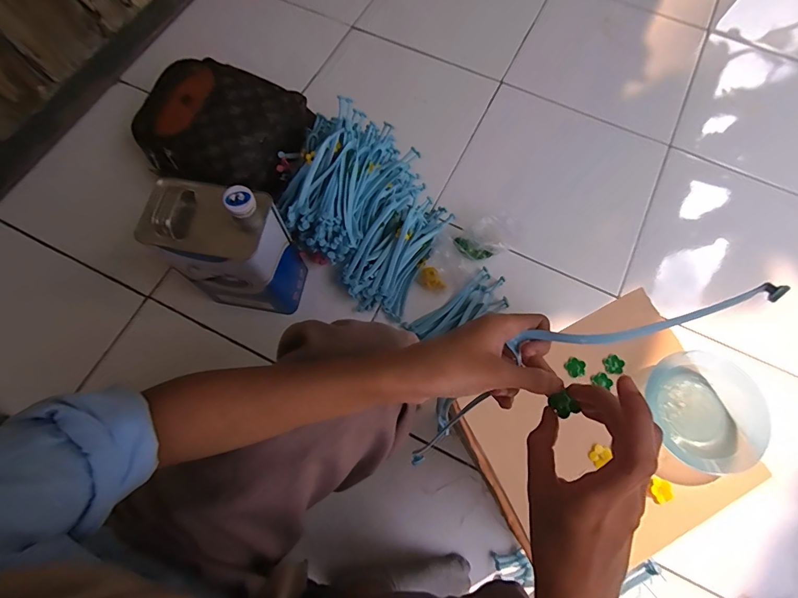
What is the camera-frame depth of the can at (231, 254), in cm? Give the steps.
Opposite edges: (134, 229), (307, 267)
True span parallel to the image plane ~ 27.6 cm
Span in the image = sqrt((307 - 134)**2 + (267 - 229)**2) = 177 px
Focal length ~ 410 px
Distance from the camera = focal length * true span / span in the image = 410 * 27.6 / 177 = 63.9 cm
